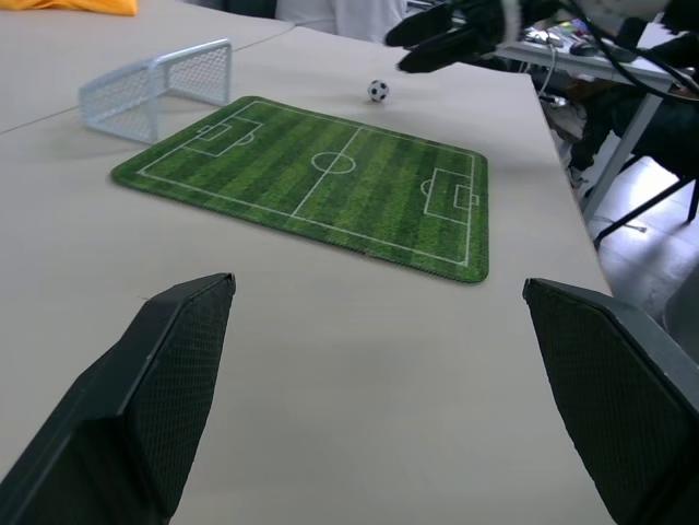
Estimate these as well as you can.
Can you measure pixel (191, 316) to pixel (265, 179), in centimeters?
I'd say 21.4 cm.
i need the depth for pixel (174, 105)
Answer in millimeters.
I'd say 357 mm.
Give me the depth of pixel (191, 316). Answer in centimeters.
It's 7.6 cm away.
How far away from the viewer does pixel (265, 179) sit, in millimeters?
About 279 mm.
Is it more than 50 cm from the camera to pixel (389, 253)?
no
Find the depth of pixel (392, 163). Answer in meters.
The camera is 0.332 m from pixel (392, 163).
